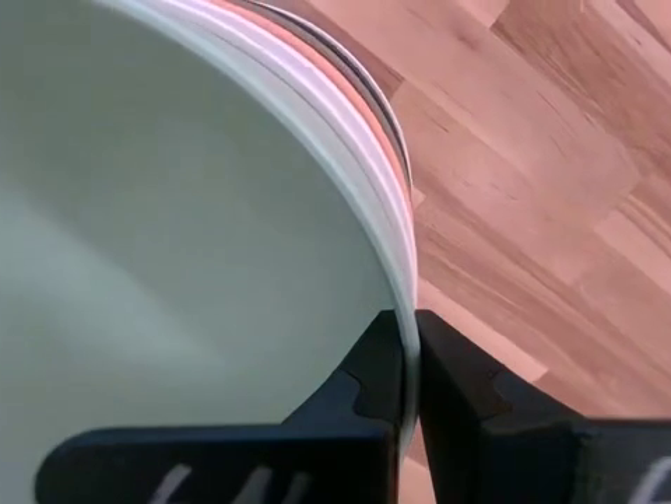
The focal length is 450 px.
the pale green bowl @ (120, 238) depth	14 centimetres
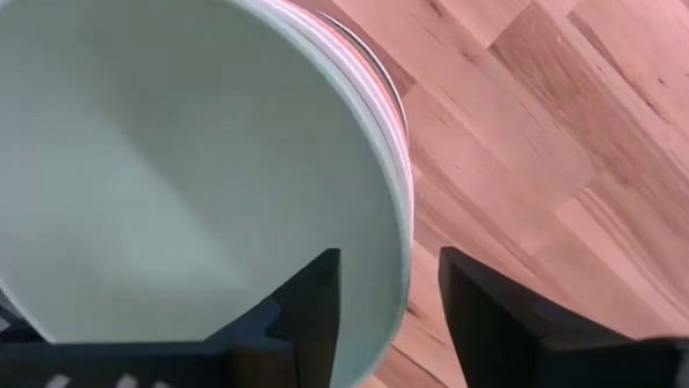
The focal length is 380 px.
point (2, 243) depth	13 centimetres
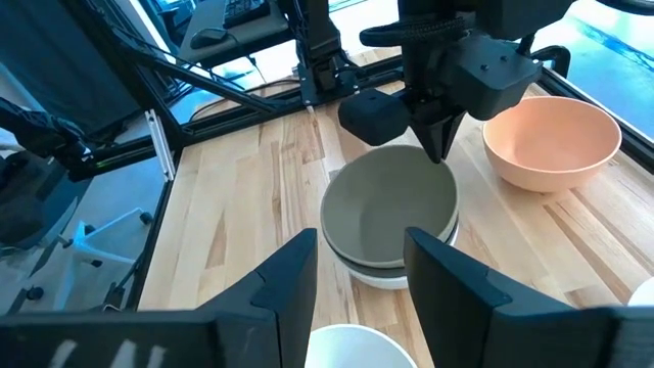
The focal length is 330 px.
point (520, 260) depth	39 centimetres
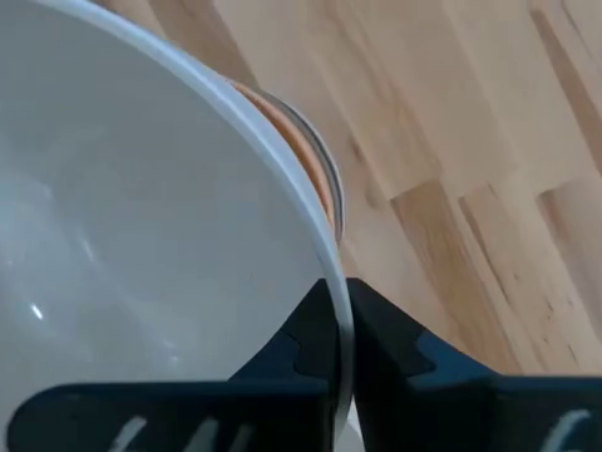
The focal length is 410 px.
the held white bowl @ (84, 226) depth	14 centimetres
